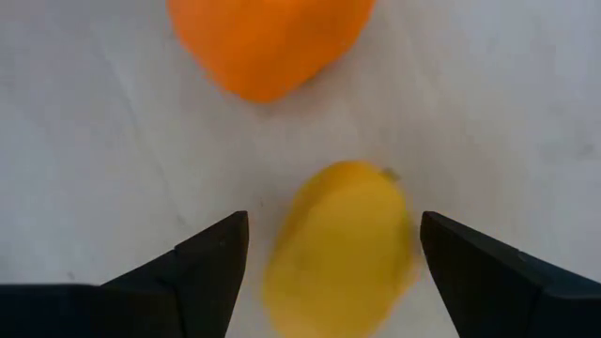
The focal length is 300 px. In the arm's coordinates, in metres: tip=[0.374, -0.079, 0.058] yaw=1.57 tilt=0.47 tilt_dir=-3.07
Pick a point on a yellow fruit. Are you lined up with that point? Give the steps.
Yellow fruit: at (340, 248)
Spot straight below the gripper: (331, 224)
Gap right in the picture ~ 0.003 m
Gap up in the picture ~ -0.008 m
Picture right, in the arm's axes = (cos(yaw), sin(yaw)) = (cos(1.57), sin(1.57)) = (0.001, 1.000)
Picture up, in the arm's axes = (-sin(yaw), cos(yaw)) = (-1.000, 0.001)
Move = gap right * picture right + gap up * picture up = 0.003 * (0.001, 1.000) + (-0.008) * (-1.000, 0.001) = (0.008, 0.003) m
New position = tip + move = (0.374, -0.079) + (0.008, 0.003) = (0.382, -0.076) m
Distance to move = sqrt(0.008**2 + 0.003**2) = 0.009 m
Lined up (within 0.02 m)? 0.009 < 0.02, so yes
